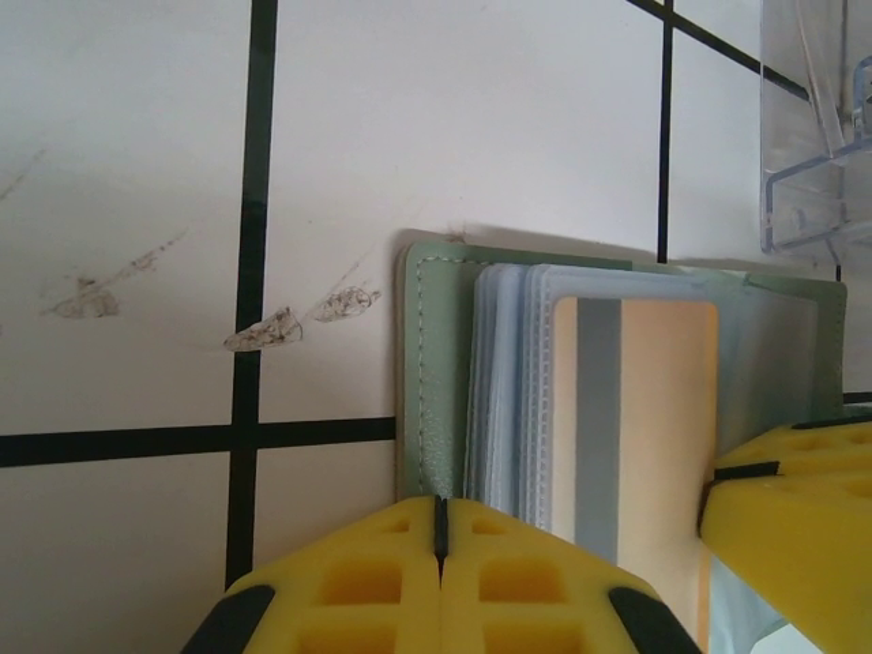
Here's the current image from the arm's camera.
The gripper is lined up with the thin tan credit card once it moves 3.8 cm to the right and 2.0 cm up.
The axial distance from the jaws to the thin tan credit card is 2.4 cm.
